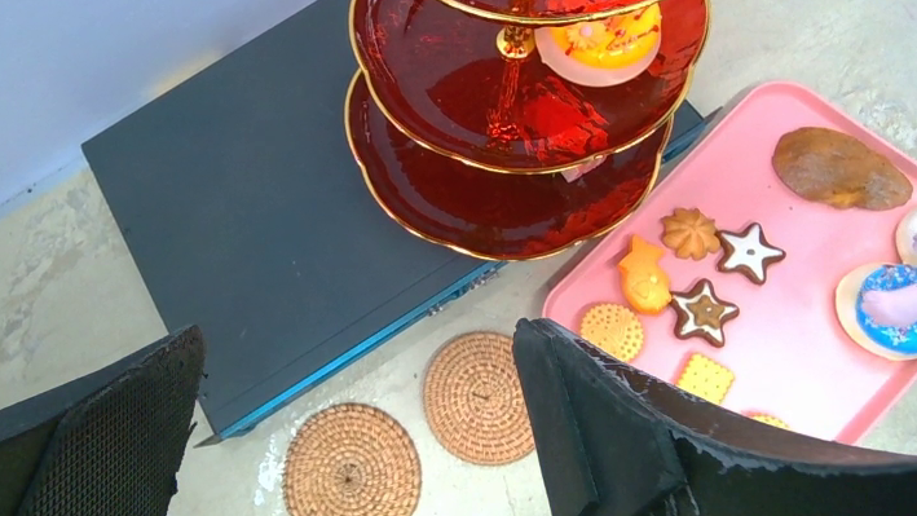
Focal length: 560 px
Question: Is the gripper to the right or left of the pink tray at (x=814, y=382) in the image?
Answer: left

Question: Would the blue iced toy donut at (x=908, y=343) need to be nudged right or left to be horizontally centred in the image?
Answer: left

